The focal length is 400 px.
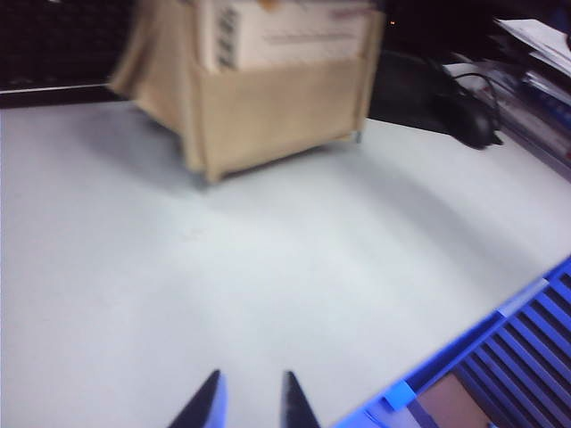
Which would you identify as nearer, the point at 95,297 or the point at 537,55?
the point at 95,297

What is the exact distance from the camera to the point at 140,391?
0.651ft

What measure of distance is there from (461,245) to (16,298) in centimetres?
34.0

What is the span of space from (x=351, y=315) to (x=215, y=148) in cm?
15.0

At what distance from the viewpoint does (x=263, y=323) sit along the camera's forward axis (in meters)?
0.25

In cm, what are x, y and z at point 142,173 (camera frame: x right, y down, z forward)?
(-11.6, -3.2, 31.3)

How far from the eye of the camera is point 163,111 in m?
0.30

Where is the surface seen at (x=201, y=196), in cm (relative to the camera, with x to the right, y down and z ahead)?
(-7.1, -1.4, 31.5)

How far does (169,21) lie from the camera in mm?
255

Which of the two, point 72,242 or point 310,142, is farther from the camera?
point 310,142

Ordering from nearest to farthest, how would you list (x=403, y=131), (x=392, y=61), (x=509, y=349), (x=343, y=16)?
1. (x=343, y=16)
2. (x=403, y=131)
3. (x=392, y=61)
4. (x=509, y=349)

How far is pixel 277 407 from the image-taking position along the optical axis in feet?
0.70

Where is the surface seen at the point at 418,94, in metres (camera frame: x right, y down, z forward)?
(0.190, -0.181, 0.613)

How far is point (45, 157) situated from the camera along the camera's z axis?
29.6 centimetres

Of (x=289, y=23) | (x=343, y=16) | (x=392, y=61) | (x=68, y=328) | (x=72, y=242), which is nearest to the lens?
(x=68, y=328)

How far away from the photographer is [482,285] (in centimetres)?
33.9

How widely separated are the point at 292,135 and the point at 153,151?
0.12 meters

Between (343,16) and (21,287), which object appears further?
(343,16)

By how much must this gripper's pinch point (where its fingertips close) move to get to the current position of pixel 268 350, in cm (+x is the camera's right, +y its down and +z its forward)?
(-0.5, 4.1, 14.0)

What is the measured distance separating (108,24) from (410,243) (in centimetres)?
34.9

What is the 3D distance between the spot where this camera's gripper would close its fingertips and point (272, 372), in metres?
0.14

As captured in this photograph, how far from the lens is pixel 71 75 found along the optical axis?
1.138 ft

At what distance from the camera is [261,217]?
0.32 m

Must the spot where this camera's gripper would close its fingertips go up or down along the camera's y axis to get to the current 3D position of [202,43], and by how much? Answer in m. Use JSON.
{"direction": "up", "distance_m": 0.144}

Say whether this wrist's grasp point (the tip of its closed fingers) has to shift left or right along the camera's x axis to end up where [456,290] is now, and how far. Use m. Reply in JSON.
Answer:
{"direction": "right", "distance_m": 0.140}

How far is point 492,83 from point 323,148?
383 mm

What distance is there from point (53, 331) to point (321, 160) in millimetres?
276
